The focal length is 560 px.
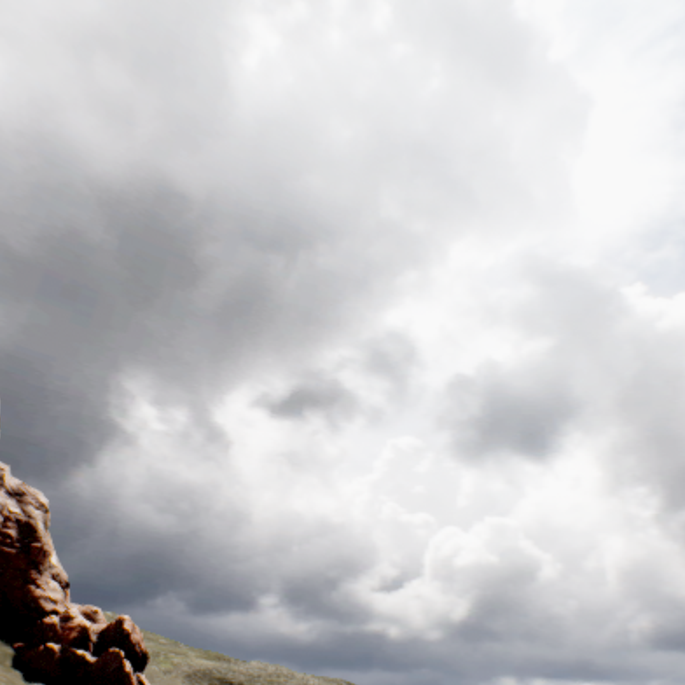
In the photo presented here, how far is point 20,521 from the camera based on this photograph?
16282 millimetres

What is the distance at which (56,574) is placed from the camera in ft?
54.1

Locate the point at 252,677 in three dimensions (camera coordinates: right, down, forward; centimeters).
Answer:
(-612, 2259, 3531)

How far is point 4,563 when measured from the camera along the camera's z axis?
1477 cm

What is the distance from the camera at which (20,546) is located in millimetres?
15468

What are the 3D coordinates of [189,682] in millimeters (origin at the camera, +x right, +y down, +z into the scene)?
(-9848, 21875, 33425)

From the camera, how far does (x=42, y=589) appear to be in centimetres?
1456

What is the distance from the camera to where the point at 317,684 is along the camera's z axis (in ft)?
117

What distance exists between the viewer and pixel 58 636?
12.9 metres

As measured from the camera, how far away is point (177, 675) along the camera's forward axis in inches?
1359

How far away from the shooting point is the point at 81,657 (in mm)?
12262
